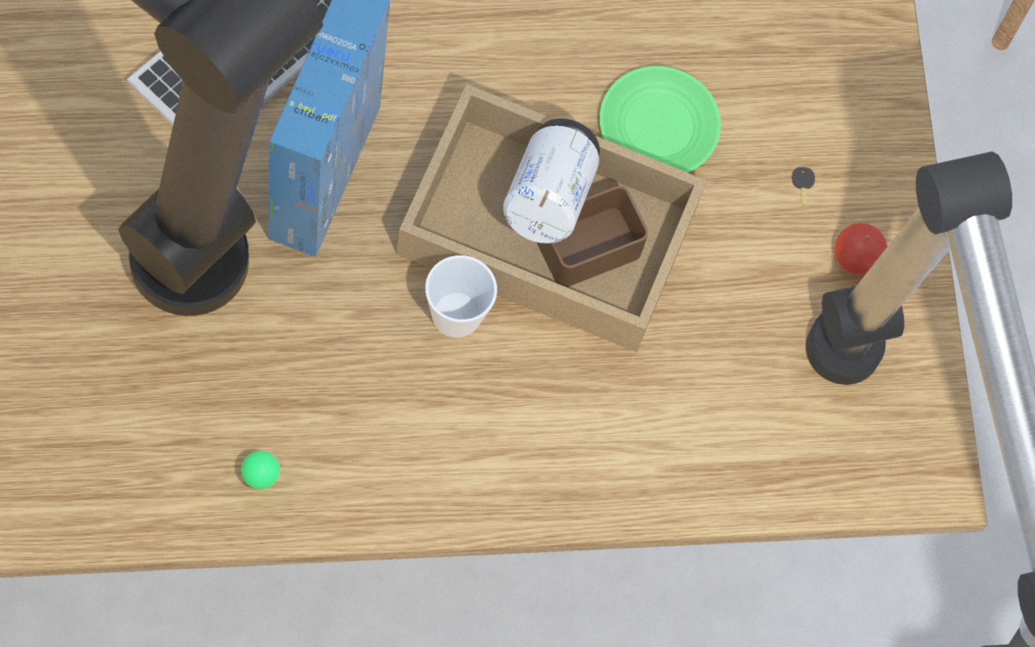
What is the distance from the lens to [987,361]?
2.655 metres

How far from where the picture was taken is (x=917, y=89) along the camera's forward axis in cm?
329.4

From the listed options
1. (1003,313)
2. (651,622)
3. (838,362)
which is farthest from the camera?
(651,622)

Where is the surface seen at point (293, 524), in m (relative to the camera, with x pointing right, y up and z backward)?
(-0.248, -0.223, -3.033)

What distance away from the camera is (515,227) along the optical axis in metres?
3.075

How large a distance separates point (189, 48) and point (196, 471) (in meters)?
0.749

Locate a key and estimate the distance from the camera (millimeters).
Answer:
[803,181], 3233 millimeters

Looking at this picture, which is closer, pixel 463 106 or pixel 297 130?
pixel 297 130

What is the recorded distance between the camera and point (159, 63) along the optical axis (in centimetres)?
320.0

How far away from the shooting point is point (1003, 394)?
2654mm

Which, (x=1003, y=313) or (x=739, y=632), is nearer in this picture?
(x=1003, y=313)

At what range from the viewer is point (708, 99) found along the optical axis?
3249mm

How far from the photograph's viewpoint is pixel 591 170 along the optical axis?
3099 millimetres

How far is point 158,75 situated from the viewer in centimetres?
319.7

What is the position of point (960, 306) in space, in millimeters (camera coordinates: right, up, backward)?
(656, 25, -4045)

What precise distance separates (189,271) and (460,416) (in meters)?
0.352

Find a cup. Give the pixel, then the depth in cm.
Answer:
[460, 294], 314.3 cm

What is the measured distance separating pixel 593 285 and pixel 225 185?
545 mm

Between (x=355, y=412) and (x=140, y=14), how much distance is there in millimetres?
559
